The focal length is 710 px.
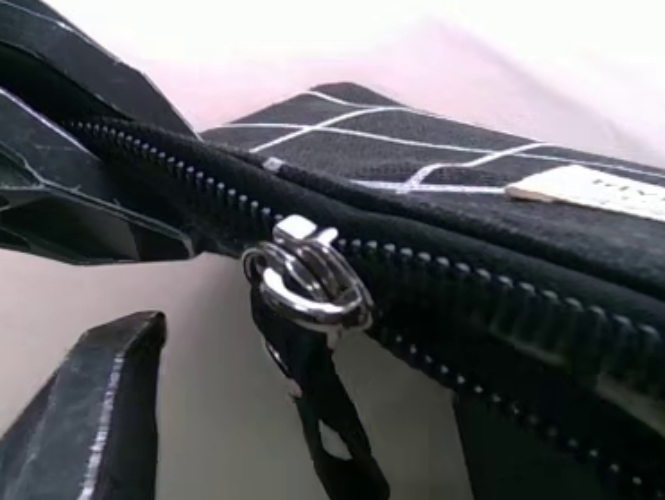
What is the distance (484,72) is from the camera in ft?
0.691

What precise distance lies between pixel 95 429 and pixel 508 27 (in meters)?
0.192

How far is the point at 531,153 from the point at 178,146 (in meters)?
0.043

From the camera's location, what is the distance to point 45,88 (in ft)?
0.302

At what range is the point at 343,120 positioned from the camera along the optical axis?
0.396ft

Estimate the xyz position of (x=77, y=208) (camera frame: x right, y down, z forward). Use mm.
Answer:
(-32, -5, 86)

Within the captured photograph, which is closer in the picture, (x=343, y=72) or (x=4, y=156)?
(x=4, y=156)

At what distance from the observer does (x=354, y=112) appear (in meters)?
0.129

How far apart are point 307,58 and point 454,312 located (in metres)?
0.159

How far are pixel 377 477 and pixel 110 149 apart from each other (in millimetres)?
56

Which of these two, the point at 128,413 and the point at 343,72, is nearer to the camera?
the point at 128,413

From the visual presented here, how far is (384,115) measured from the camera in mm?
124

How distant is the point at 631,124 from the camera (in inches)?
7.71

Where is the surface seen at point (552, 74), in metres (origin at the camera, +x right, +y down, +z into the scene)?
(0.062, -0.050, 0.209)

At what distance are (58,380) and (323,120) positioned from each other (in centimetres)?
6.6

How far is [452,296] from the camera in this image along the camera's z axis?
0.220 ft

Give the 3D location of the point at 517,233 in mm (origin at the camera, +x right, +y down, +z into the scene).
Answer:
(17, -1, 69)

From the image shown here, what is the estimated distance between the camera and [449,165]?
89mm

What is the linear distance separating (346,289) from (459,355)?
0.041ft

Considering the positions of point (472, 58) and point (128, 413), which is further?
point (472, 58)

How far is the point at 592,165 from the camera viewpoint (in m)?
0.082
